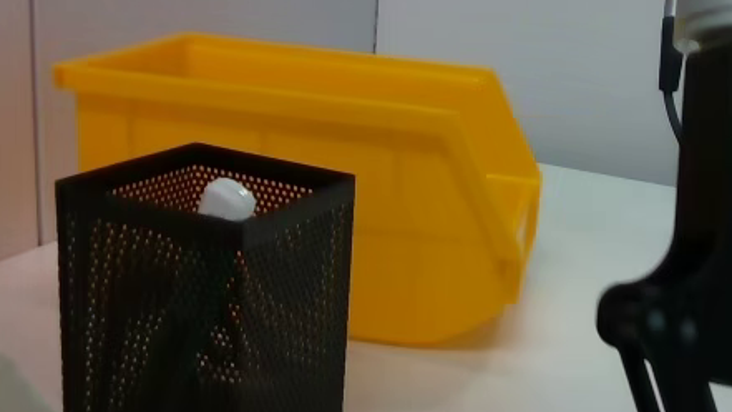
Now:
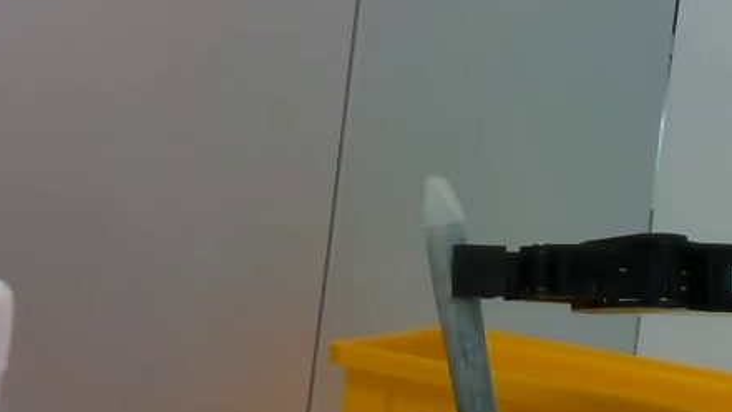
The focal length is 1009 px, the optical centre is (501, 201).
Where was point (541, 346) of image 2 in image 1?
[286, 52]
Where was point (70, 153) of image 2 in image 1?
out of view
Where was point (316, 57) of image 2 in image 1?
out of view
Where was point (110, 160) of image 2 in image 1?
out of view
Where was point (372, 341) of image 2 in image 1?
[101, 61]
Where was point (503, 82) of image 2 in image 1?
out of view
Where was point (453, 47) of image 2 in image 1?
out of view
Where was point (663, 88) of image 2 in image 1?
out of view
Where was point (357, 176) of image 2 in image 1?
out of view
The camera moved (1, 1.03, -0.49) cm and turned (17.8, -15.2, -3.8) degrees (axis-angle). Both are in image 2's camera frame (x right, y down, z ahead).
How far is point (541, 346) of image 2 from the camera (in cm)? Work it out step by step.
In image 1: (286, 52)
Lens distortion: small
Corrected for the turn = (286, 52) rotated by (-17.8, 15.2, 3.8) degrees = (558, 365)
Shift in y = 365 - 346 = 19 px
Pixels from centre = 365 - 201 = 164 px
Depth = (focal length · move down - pixels from centre · move ahead) / shift = (1009 · 1.03 - 164 · (-0.49)) / 19 = (1039.27 - (-80.36)) / 19 = 1119.63 / 19 = 58.9 cm
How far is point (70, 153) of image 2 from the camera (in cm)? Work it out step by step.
In image 1: out of view, so can't triangulate
Estimated depth ≈ 46.4 cm
